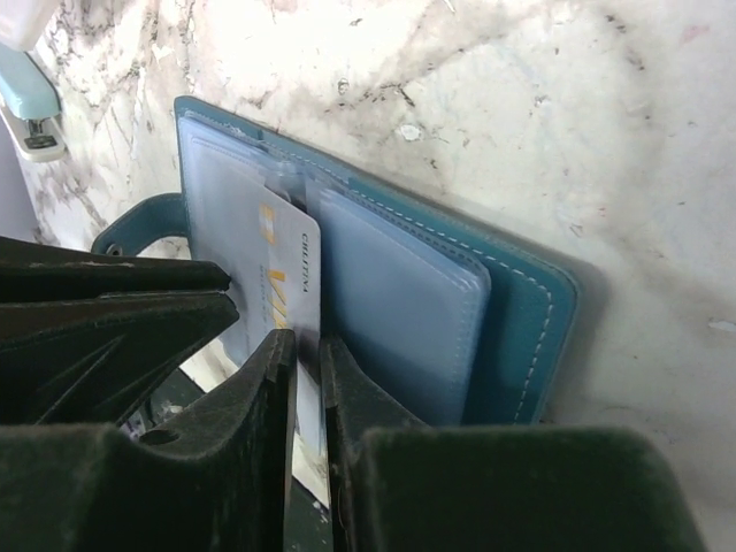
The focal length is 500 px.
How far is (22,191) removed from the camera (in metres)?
0.595

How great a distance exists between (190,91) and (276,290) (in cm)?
8.5

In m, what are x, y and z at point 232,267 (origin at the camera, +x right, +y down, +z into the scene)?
(-0.048, -0.003, 0.174)

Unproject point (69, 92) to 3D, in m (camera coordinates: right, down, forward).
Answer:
(-0.189, -0.116, 0.299)

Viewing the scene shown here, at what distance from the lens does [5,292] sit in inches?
5.81

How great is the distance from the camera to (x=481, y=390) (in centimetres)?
10.7

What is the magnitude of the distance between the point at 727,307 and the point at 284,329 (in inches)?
4.09

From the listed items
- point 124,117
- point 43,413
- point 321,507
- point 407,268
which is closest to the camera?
point 407,268

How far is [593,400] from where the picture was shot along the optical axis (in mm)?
96

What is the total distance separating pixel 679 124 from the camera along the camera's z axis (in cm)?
7.3

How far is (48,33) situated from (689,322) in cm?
36.6

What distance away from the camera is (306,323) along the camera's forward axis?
0.144m

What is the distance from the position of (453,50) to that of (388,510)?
3.44 inches

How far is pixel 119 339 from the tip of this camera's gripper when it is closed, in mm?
61

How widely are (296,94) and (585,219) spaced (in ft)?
0.272

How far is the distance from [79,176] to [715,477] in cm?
38.3

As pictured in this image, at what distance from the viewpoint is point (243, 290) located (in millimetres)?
172

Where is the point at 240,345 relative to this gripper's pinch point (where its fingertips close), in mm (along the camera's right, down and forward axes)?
(-32, 7, 42)

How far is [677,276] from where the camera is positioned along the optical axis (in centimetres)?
7.9

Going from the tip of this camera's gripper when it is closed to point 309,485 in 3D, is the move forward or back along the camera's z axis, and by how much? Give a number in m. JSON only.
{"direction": "forward", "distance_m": 0.059}

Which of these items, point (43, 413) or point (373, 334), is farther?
point (43, 413)

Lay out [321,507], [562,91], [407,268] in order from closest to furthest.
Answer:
[562,91], [407,268], [321,507]

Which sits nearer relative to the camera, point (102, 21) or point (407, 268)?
point (407, 268)

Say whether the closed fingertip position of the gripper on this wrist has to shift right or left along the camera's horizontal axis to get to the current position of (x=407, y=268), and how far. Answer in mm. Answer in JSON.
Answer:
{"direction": "right", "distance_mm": 26}

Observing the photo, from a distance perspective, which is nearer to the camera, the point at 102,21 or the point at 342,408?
the point at 342,408

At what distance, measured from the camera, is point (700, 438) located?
0.277 ft

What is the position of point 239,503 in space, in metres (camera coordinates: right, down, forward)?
(-0.016, 0.028, 0.060)
